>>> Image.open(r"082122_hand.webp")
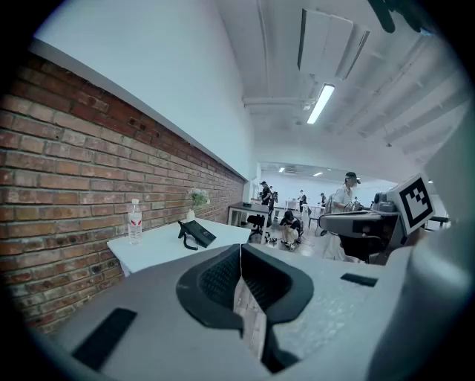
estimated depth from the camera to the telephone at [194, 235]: 0.581 metres.
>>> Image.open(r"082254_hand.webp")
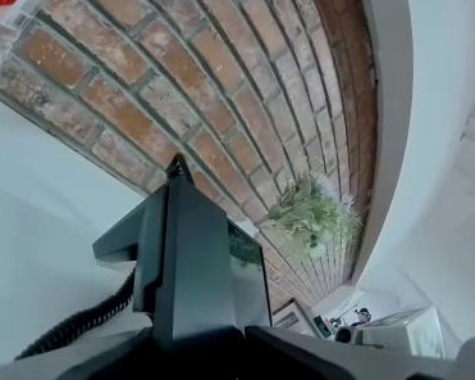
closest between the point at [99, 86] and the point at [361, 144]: The point at [99, 86].
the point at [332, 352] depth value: 0.063 metres.
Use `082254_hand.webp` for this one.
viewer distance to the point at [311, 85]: 0.456 metres.
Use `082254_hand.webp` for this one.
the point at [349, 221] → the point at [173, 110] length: 0.394 metres.
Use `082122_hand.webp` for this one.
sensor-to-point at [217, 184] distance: 1.661 metres.
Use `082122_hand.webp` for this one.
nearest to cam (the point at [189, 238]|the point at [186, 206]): The point at [189, 238].
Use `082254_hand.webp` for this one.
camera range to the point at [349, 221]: 0.381 metres.
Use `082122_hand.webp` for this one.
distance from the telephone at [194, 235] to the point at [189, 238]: 0.094 metres.
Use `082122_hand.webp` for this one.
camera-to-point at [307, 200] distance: 4.574 metres.
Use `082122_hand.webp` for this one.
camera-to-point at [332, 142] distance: 2.894 metres.
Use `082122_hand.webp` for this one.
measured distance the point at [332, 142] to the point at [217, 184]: 3.905 metres.
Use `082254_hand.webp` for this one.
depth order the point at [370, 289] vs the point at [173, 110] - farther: The point at [370, 289].
